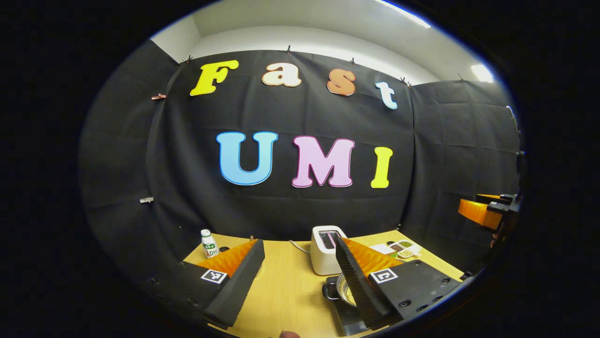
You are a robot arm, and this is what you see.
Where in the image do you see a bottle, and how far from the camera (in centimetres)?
209,243, 40.8 centimeters
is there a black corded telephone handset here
Nope
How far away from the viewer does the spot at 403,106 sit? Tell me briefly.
Around 81.8 centimeters.
